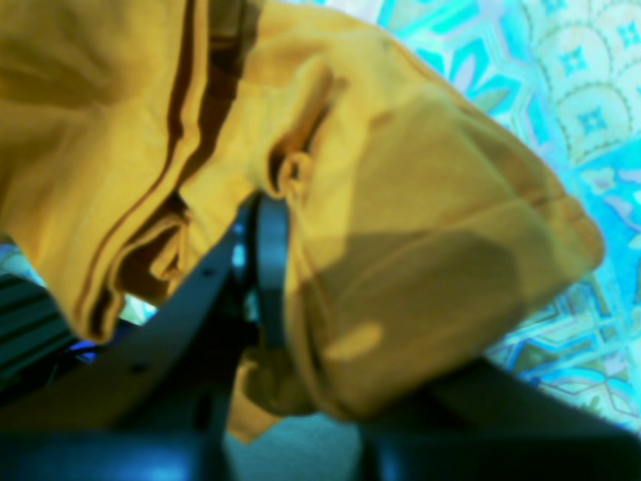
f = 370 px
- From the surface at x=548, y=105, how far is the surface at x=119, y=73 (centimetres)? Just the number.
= 19.9
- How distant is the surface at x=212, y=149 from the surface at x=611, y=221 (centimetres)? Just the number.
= 19.5
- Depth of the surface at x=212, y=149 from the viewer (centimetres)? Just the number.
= 16.1
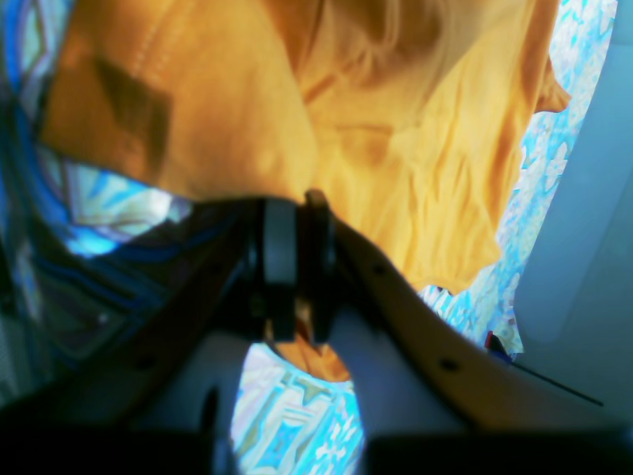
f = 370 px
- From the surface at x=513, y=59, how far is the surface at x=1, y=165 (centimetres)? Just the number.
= 32.1
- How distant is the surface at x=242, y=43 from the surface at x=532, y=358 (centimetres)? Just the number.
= 89.2
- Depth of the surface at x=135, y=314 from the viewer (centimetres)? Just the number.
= 10.8
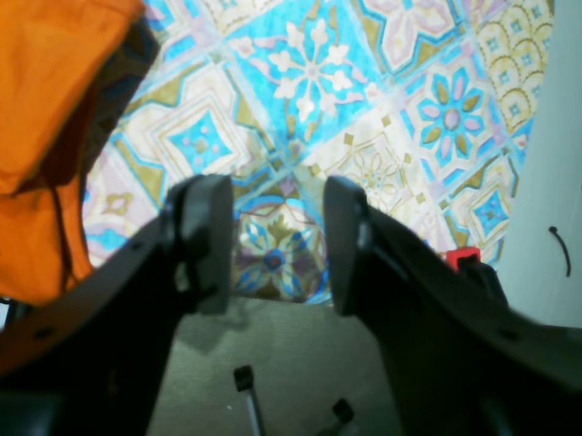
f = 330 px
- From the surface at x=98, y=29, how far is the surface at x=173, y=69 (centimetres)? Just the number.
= 5.3
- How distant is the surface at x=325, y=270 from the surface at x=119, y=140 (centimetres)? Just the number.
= 16.0
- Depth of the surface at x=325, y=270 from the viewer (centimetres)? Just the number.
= 24.3
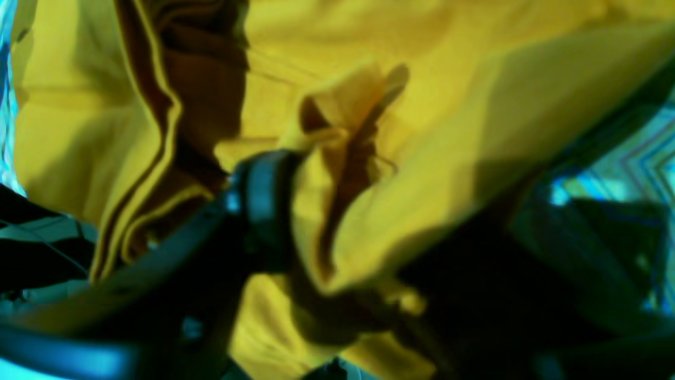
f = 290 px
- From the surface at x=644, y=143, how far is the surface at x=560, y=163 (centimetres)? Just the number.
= 2.1
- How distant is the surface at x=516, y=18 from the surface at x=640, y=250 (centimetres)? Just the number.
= 8.0
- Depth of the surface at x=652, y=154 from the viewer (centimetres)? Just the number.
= 8.4
